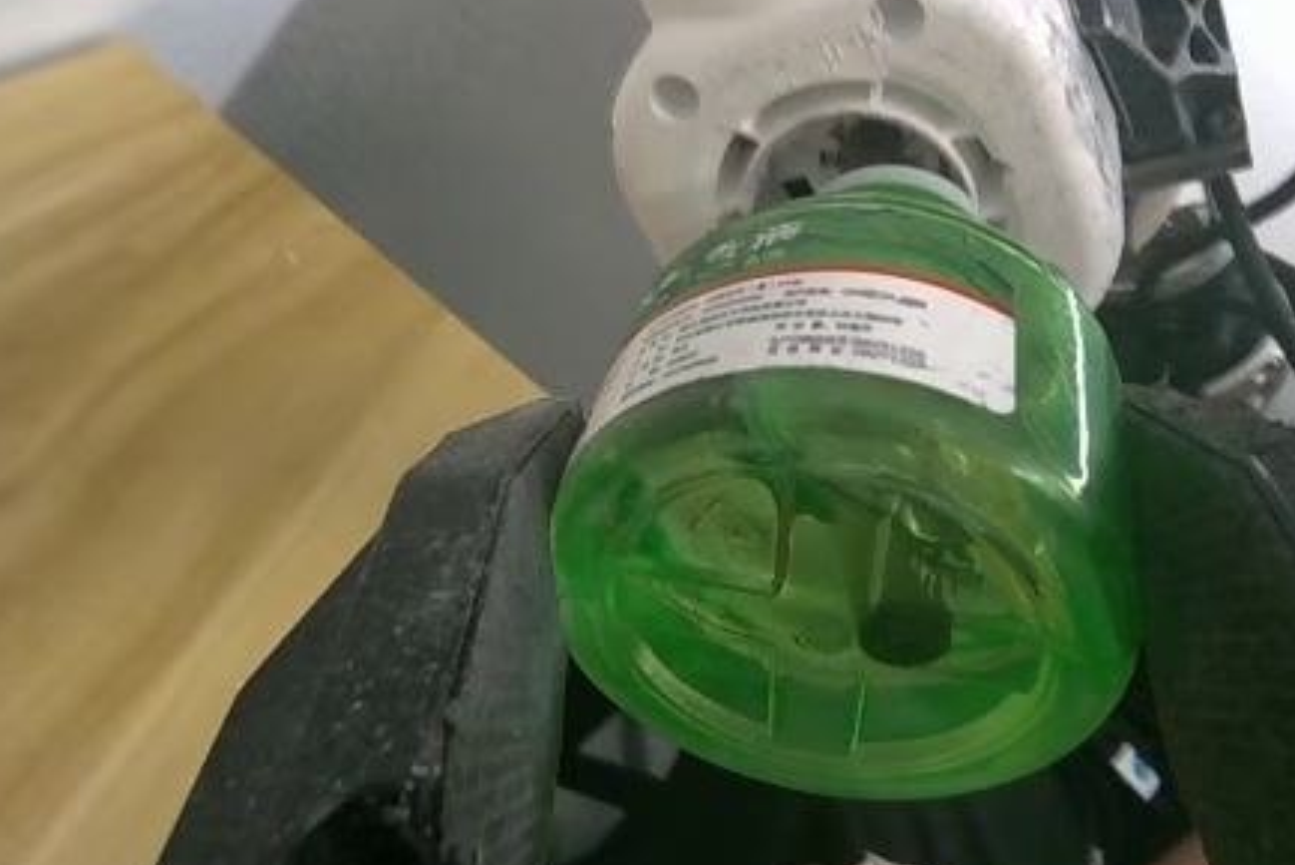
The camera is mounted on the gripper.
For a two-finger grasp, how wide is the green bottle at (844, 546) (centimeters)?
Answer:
4.2 centimetres
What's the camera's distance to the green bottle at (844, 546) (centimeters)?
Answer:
8.9 centimetres
